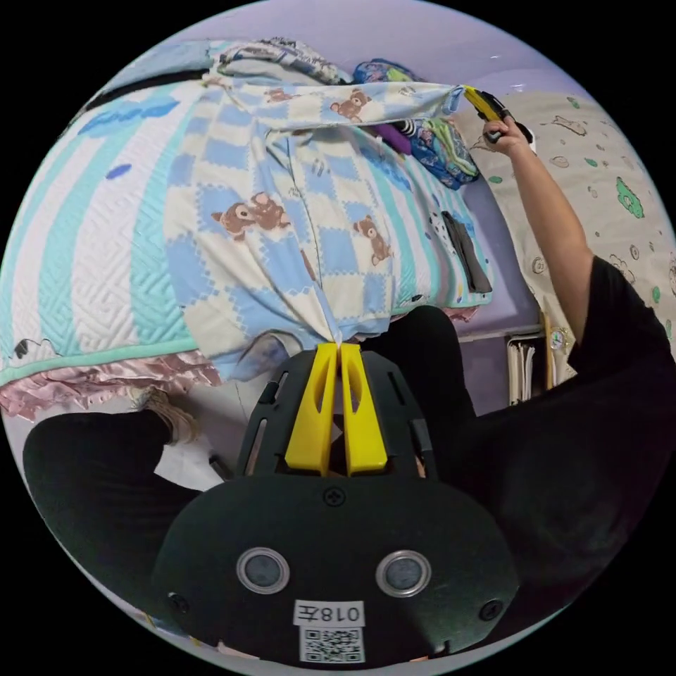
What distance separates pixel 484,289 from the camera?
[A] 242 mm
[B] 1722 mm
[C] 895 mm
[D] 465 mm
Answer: [C]
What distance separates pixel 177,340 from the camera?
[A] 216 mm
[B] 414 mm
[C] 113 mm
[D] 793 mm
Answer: [A]
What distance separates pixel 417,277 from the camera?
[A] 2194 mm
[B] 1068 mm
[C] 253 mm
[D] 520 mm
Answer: [D]
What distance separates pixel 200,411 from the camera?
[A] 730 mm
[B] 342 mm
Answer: [A]
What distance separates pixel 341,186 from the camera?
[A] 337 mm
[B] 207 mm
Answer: [A]
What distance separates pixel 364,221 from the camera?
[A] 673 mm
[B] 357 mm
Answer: [B]
